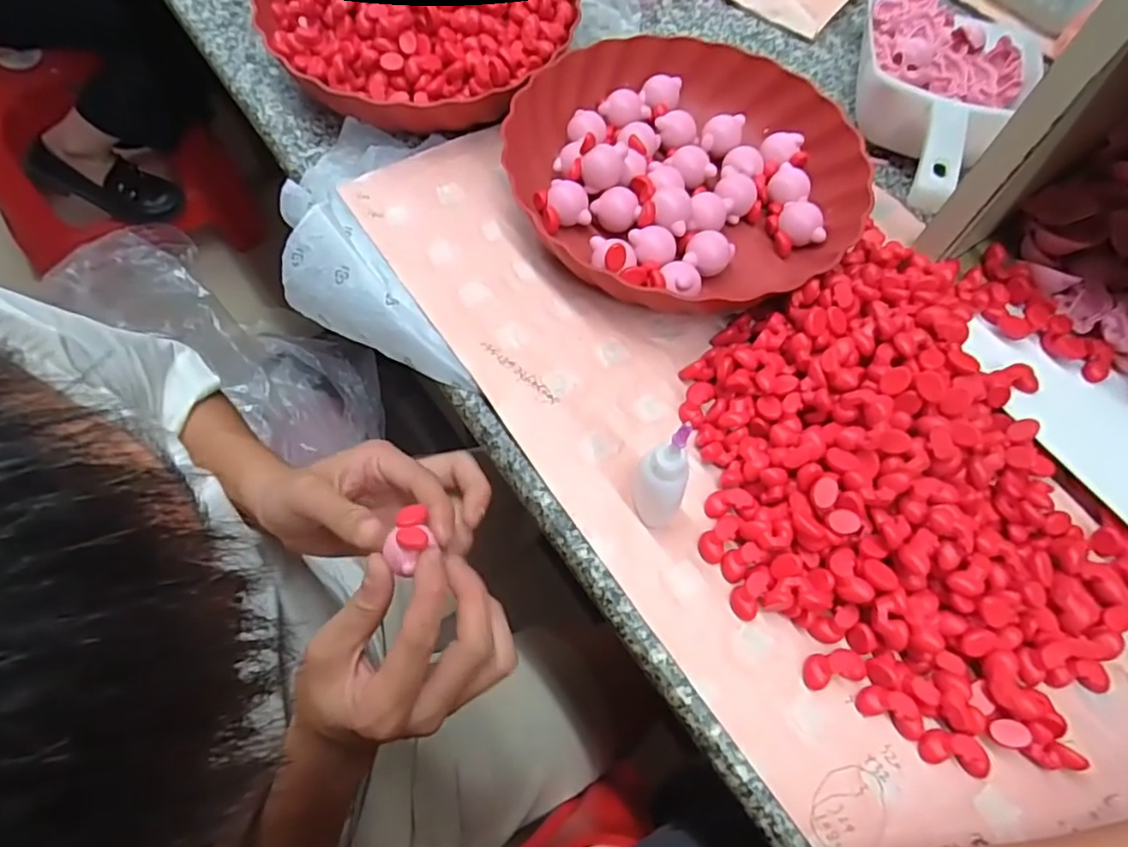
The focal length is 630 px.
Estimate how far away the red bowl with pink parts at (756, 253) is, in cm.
44.5
